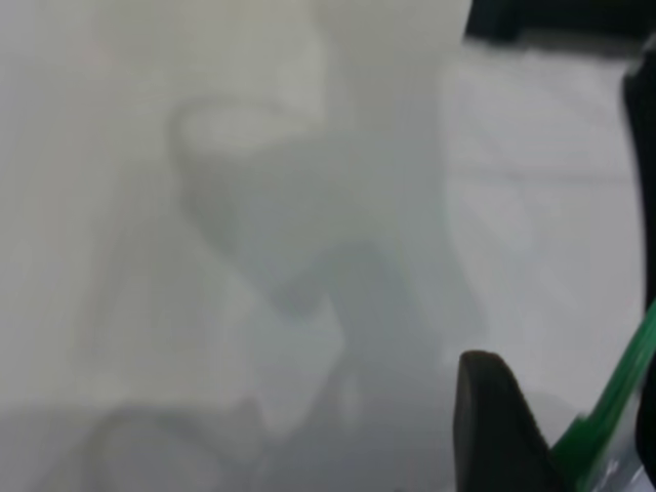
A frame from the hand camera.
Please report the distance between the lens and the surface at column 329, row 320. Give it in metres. 0.269 metres
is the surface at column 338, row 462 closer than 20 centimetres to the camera No
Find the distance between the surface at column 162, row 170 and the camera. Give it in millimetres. 265 millimetres
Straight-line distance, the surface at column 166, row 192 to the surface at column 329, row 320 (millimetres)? 87 millimetres
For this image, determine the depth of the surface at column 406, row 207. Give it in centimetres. 30.0 centimetres
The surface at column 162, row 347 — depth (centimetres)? 24.2 centimetres
